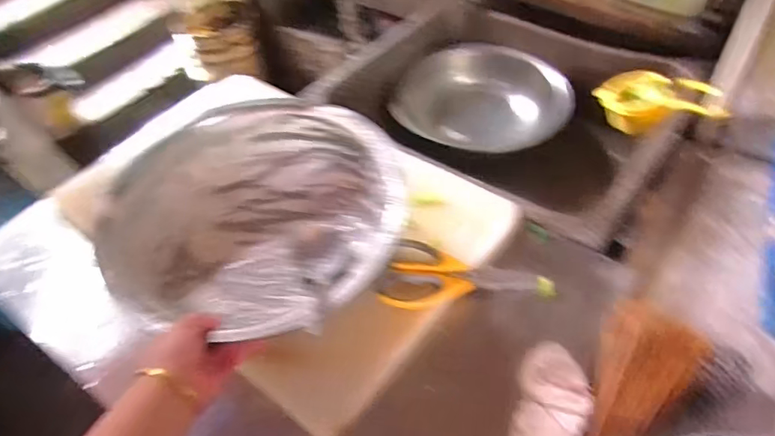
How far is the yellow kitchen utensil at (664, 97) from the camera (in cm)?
92.3
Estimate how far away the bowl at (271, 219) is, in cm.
63.1
